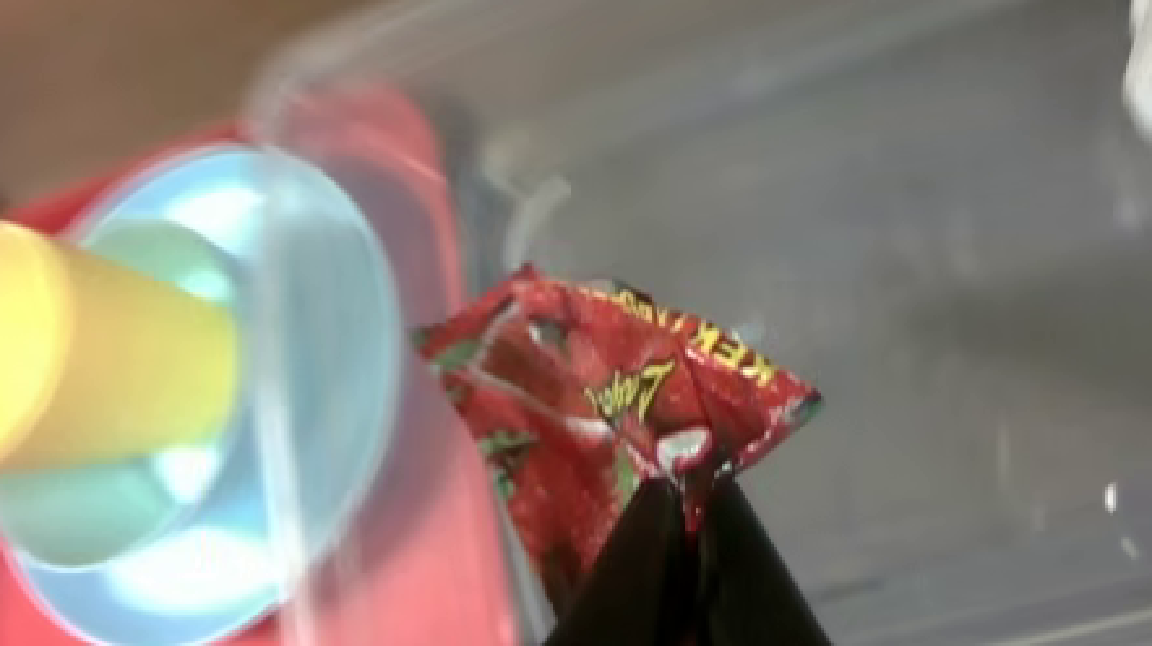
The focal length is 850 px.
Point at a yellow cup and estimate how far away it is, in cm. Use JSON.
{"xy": [50, 363], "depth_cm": 23.8}
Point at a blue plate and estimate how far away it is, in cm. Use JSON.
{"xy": [155, 603], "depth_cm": 30.0}
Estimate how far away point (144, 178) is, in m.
0.347
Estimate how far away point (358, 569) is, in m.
0.292
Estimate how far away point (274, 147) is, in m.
0.225
